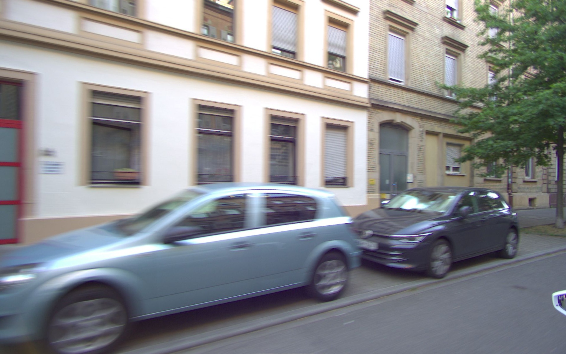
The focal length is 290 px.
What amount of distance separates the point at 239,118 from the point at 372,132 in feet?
17.5

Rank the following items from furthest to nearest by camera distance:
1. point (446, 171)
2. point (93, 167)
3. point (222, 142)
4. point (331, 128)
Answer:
point (446, 171) > point (331, 128) > point (222, 142) > point (93, 167)

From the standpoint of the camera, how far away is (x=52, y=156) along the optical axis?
6119mm

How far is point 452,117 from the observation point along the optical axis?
13.4m

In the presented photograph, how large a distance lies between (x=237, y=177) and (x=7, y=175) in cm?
492

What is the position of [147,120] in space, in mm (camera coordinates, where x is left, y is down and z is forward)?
(3329, -1360, 7006)

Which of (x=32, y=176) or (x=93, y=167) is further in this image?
(x=93, y=167)

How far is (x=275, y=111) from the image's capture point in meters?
8.82

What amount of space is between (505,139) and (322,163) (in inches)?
251

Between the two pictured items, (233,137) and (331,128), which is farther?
(331,128)

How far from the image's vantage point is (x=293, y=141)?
9691 mm

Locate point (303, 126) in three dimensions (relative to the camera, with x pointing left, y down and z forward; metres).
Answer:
(-0.59, -1.63, 9.33)

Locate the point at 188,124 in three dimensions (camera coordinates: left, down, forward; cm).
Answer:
(250, -136, 753)

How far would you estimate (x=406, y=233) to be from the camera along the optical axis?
4661mm

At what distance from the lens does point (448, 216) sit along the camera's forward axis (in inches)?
201

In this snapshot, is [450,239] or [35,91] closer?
[450,239]

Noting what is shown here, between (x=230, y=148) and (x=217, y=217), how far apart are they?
4.35 metres

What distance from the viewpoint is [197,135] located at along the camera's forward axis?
8344 millimetres

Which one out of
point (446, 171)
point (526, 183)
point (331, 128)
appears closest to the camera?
point (331, 128)

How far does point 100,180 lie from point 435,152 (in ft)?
42.3

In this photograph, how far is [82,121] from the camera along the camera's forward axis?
20.9ft

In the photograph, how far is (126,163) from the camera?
25.0ft

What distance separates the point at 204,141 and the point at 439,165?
10520 mm
